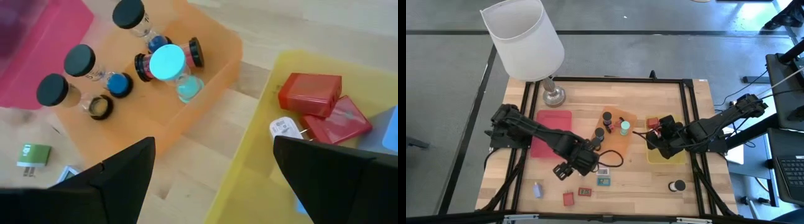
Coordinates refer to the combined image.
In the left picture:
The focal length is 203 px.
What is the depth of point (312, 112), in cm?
23.1
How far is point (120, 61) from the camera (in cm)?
37.8
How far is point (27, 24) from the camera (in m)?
0.48
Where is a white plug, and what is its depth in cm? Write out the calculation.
Pixel: (286, 129)
Opposite edges: (269, 128), (297, 127)
Size in pixels = √((297 - 269)² + (128 - 127)²) = 28 px
Real size ≈ 2.9 cm
Distance = focal length × real size / size in pixels = 203 × 2.9 / 28 = 21.0 cm
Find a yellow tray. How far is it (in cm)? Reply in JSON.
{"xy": [249, 168], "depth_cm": 26.6}
